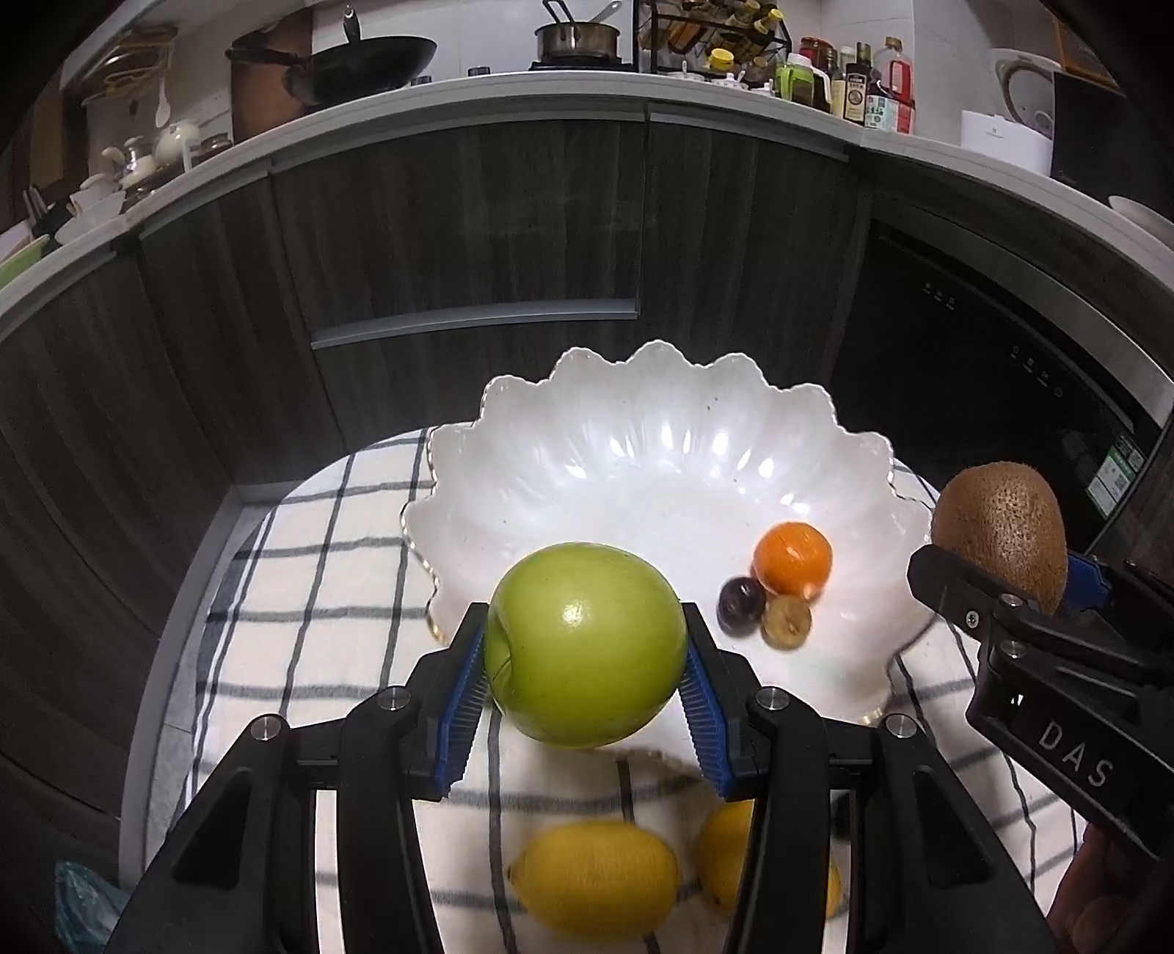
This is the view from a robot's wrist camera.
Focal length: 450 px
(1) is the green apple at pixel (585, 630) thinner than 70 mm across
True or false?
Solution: True
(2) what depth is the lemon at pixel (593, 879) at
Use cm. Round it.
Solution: 11 cm or so.
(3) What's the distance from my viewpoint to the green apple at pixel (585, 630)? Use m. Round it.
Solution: Around 0.08 m.
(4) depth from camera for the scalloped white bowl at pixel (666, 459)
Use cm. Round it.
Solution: The camera is 32 cm from the scalloped white bowl at pixel (666, 459).
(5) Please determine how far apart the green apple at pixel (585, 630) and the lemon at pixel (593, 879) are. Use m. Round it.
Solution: Looks like 0.11 m.
